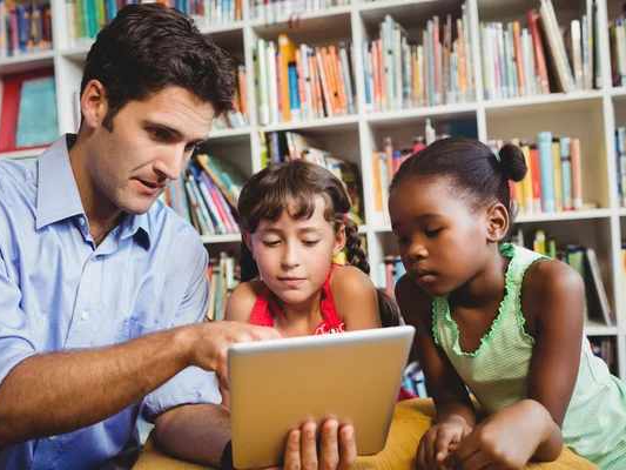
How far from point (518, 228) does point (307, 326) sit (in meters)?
1.40

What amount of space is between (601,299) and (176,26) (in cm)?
195

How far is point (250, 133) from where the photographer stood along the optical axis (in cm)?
246

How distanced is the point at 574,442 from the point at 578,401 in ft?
0.28

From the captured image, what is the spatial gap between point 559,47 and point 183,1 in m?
1.68

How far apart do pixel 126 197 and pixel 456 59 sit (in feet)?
5.35

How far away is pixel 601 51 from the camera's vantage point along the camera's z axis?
216cm

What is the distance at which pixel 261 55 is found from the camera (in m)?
2.46

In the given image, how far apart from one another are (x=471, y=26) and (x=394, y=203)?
147 cm

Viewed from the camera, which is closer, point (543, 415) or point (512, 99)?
point (543, 415)

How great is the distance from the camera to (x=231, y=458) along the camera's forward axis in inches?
32.7

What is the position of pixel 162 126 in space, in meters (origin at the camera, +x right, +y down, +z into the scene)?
(-0.33, -0.24, 1.19)

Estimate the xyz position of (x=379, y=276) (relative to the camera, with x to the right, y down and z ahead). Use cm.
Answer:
(30, 19, 244)

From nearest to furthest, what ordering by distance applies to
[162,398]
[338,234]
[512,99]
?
[162,398] → [338,234] → [512,99]

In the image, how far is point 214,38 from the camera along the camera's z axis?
8.42 ft

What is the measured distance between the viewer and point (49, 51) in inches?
105

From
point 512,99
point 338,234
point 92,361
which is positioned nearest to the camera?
point 92,361

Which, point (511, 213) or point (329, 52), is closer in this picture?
point (511, 213)

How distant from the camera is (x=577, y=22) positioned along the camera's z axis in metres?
2.19

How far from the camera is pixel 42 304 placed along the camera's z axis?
1178 mm

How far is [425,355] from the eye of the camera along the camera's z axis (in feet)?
3.97

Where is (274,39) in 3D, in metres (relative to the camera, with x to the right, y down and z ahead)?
(-0.19, -0.94, 2.63)
